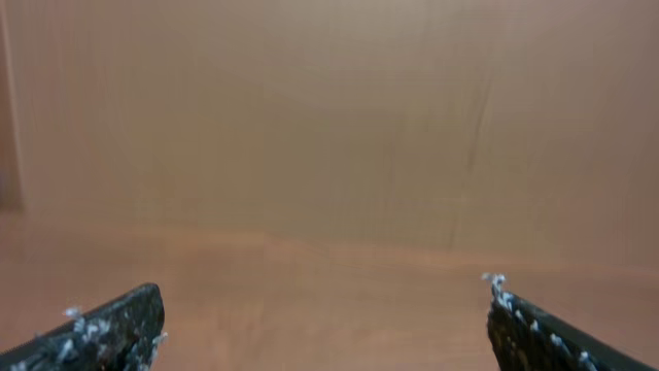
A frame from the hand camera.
Question: Taking depth into account, what's the distance between the point at (87, 348) and the point at (219, 64)?
Answer: Approx. 573 millimetres.

Question: What's the z-distance of the point at (41, 88) from the camera?
Answer: Approx. 562 millimetres.

Question: the point at (87, 348) further from lens than the point at (486, 270)
Answer: No.

Question: does the point at (83, 250) sit further than 200 millimetres away from the lens
Answer: Yes.

Question: Give me the direct distance from the point at (85, 149) to the point at (486, 270).
Answer: Approx. 761 millimetres.

Question: Estimate how far from the lens the point at (195, 100) is.
Answer: Approx. 581 millimetres.

Question: Estimate, in the real 3D scene, the distance from the point at (83, 250) to the point at (41, 88).
Answer: Approx. 288 millimetres.

